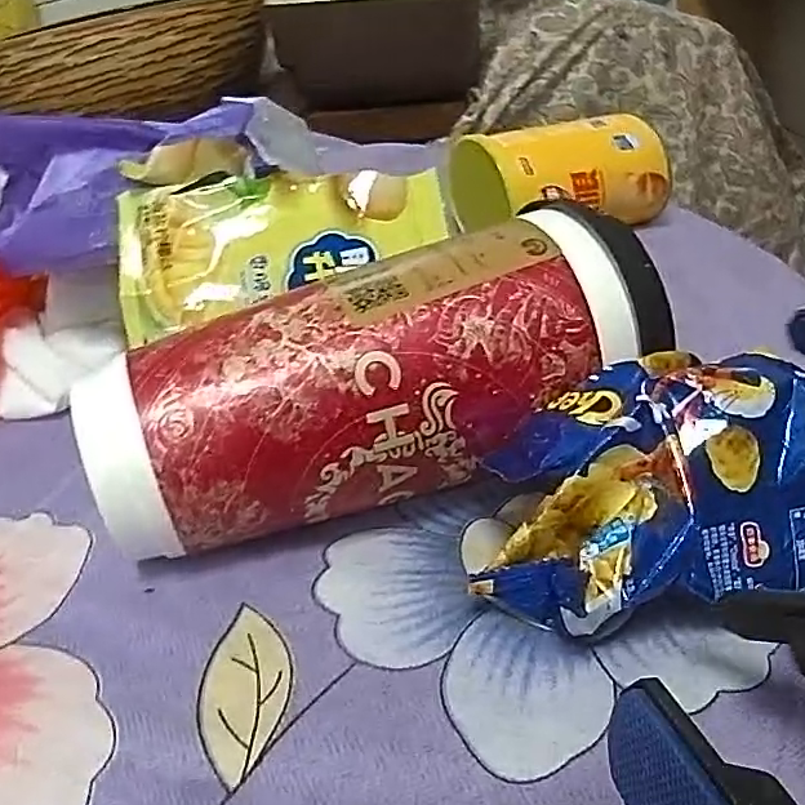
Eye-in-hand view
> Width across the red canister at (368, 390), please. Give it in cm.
6.8 centimeters or so.
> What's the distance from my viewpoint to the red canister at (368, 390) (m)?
Depth: 0.213 meters.
